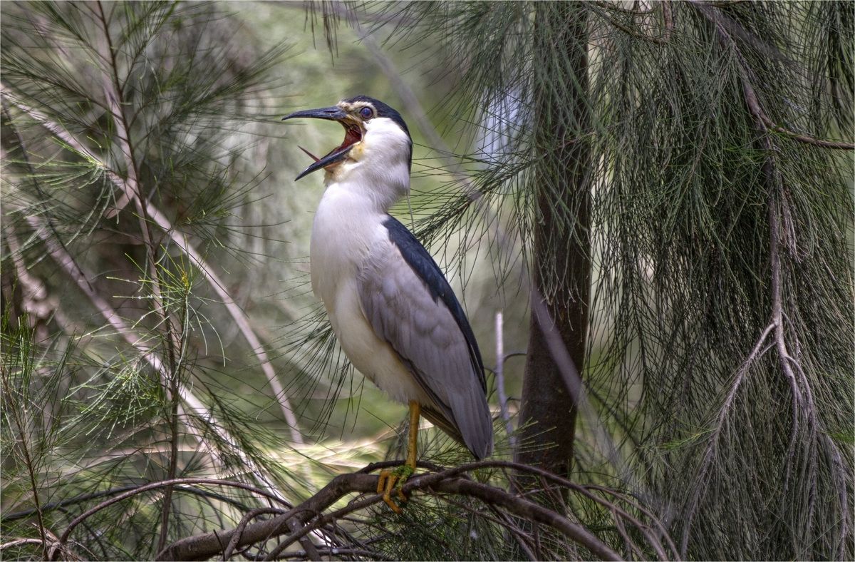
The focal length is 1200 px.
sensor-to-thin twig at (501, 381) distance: 1.72 metres
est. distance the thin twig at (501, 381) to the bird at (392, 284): 0.39 metres
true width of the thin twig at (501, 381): 0.01 metres
